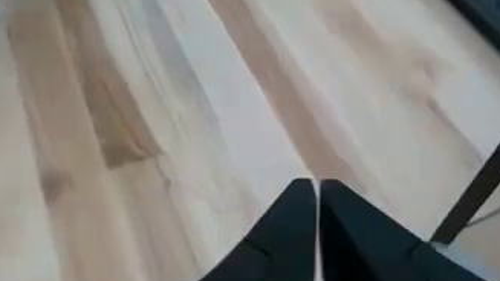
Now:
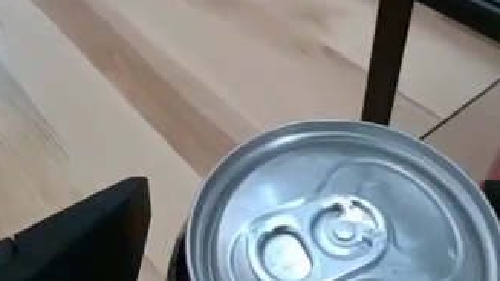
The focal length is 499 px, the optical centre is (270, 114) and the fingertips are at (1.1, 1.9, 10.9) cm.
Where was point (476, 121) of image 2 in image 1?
out of view
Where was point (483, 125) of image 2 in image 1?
out of view
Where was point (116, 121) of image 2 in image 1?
[264, 126]
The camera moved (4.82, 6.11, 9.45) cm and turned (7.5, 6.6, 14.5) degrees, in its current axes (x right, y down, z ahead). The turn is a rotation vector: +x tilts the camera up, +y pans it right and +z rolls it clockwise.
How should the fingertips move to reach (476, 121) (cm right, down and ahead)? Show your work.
In image 1: out of view, so can't triangulate
Estimated depth ≈ 22.1 cm
Right of the camera = (x - centre x) * depth / focal length = (476 - 270) * 22.1 / 499 = 9.1 cm
Down from the camera = (y - centre y) * depth / focal length = (121 - 114) * 22.1 / 499 = 0.3 cm
Offset = (right, down, depth) - fingertips = (9.1, 0.3, 22.1) - (1.1, 1.9, 10.9) = (8.0, -1.6, 11.2) cm
Between the fingers? no
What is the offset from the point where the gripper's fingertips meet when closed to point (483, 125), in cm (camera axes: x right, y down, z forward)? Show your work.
In image 1: out of view, so can't triangulate
Estimated depth ≈ 22.0 cm
Right of the camera = (x - centre x) * depth / focal length = (483 - 270) * 22.0 / 499 = 9.4 cm
Down from the camera = (y - centre y) * depth / focal length = (125 - 114) * 22.0 / 499 = 0.5 cm
Offset = (right, down, depth) - fingertips = (9.4, 0.5, 22.0) - (1.1, 1.9, 10.9) = (8.3, -1.4, 11.1) cm
Between the fingers? no
